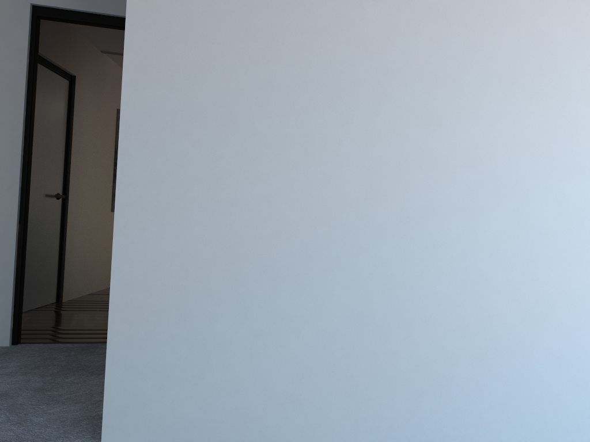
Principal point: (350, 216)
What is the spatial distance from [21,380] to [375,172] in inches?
79.4

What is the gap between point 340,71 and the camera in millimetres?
1914

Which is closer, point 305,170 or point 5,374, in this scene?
point 305,170

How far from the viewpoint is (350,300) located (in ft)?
6.25

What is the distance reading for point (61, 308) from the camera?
4354 mm

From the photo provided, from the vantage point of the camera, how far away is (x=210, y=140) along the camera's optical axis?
187 cm

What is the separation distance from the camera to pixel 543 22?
1.99 metres

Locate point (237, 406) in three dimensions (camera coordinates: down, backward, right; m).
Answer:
(0.70, -1.86, -0.42)

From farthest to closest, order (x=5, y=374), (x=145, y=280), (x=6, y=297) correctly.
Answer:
(x=6, y=297)
(x=5, y=374)
(x=145, y=280)

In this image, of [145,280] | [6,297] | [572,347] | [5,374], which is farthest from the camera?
[6,297]

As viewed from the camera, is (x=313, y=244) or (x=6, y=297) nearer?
(x=313, y=244)

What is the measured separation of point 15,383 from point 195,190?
1.47 metres

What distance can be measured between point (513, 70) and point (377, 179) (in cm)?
69

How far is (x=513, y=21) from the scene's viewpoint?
198 centimetres

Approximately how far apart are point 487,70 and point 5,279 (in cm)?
299

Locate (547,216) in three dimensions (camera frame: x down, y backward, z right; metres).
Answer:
(0.00, -1.98, 0.77)

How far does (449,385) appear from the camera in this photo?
193 cm

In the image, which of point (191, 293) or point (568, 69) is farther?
point (568, 69)

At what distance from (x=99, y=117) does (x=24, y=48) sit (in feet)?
7.40

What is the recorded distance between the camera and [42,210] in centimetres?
432

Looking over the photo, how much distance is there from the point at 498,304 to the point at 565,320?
28 centimetres

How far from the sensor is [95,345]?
317 centimetres

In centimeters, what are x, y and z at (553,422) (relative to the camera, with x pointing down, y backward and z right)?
(80, -197, 79)
